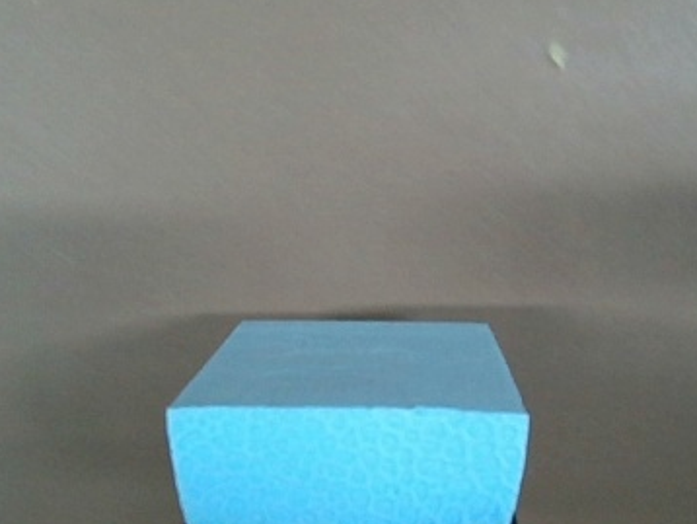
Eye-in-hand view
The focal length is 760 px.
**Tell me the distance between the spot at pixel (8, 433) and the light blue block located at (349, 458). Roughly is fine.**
0.14 m

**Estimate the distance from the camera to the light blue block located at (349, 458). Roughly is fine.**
0.12 m

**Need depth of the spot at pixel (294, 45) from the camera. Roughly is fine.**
0.21 m

